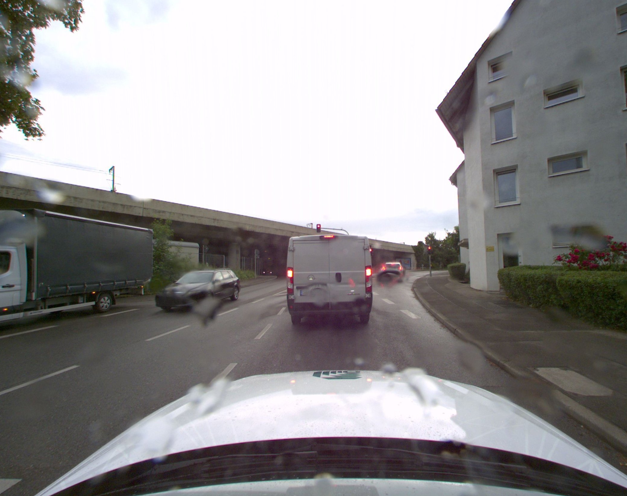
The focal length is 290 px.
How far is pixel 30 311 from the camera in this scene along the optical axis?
9.08m

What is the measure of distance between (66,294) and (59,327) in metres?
1.72

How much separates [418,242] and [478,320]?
70488 mm

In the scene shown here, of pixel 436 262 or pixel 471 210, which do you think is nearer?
pixel 471 210

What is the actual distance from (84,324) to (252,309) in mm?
4683

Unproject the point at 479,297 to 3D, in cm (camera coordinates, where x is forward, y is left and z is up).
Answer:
(1016, -611, -181)

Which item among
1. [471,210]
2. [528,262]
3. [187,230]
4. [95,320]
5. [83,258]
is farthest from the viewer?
[187,230]

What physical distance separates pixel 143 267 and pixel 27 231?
453 centimetres

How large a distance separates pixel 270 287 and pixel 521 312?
1594 cm

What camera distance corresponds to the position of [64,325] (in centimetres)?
857

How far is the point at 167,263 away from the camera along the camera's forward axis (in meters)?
18.5

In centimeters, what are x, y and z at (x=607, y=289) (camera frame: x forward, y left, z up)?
(500, -548, -76)

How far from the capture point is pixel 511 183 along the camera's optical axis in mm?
11880

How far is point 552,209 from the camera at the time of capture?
10.6 metres

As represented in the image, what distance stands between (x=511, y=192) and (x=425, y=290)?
221 inches

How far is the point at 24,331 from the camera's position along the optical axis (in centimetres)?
800

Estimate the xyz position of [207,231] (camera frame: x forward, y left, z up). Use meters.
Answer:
(34.88, 12.18, 1.76)

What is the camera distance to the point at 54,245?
9155mm

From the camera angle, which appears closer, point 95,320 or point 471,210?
point 95,320

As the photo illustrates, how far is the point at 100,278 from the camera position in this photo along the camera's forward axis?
10.7 m

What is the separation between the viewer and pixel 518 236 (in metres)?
11.4

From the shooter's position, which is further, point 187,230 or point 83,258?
point 187,230

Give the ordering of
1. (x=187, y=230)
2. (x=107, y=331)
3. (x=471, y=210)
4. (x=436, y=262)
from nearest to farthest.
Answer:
1. (x=107, y=331)
2. (x=471, y=210)
3. (x=187, y=230)
4. (x=436, y=262)
